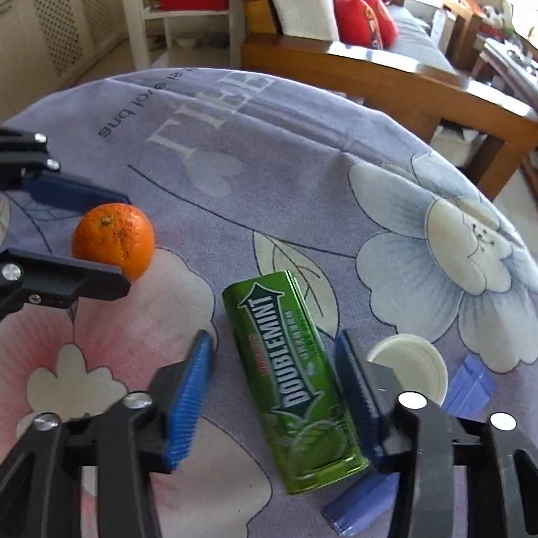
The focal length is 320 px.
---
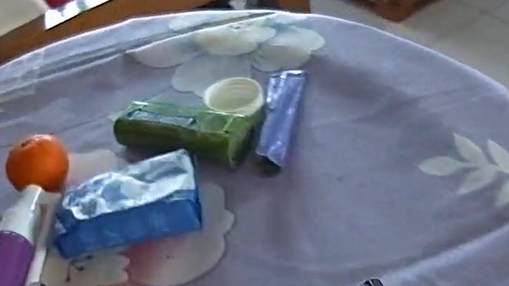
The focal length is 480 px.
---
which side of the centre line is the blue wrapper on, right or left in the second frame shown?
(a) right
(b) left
(b)
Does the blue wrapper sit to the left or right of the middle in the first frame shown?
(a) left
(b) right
(b)
